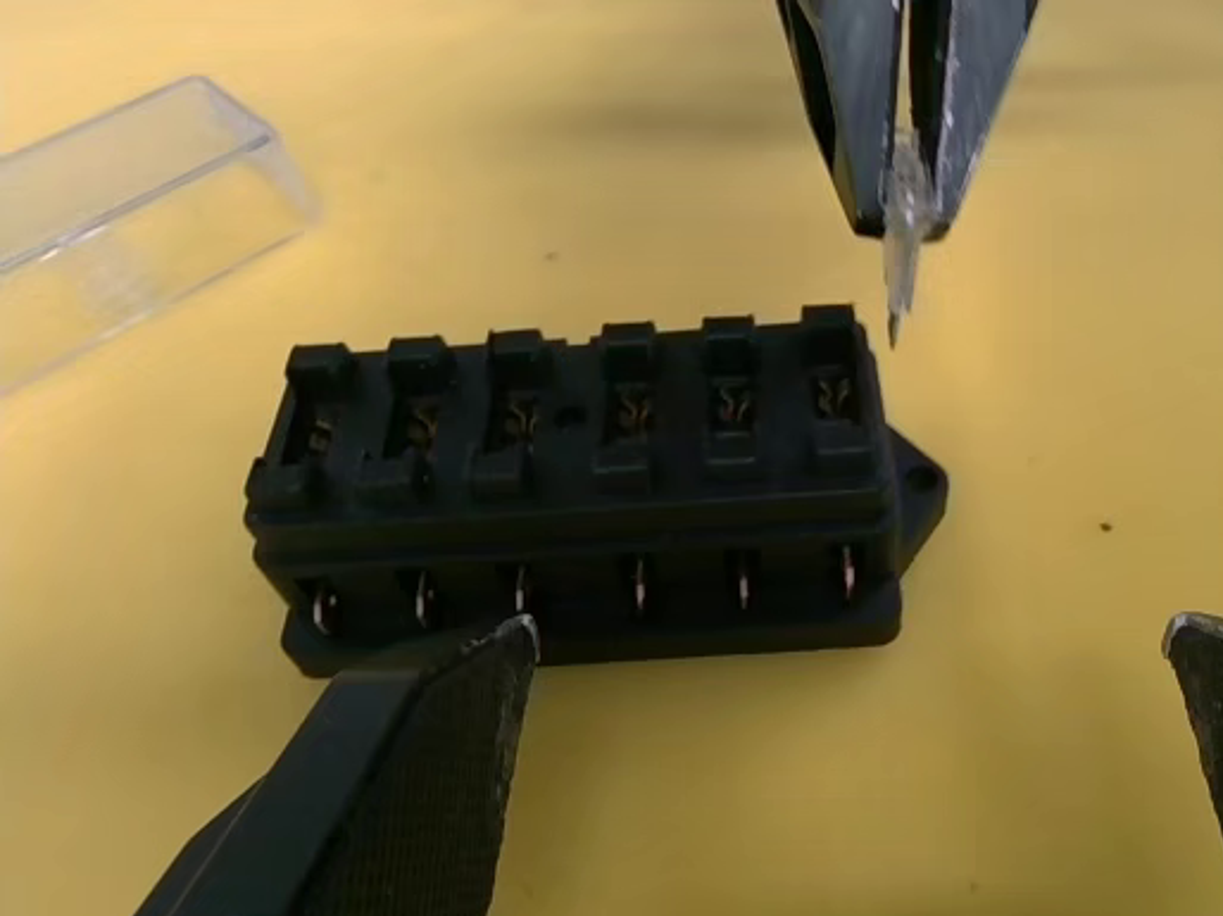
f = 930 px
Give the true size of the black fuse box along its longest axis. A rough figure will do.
Approx. 10 cm.

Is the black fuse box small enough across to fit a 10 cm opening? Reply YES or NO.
YES.

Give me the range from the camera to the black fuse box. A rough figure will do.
Approx. 13 cm.

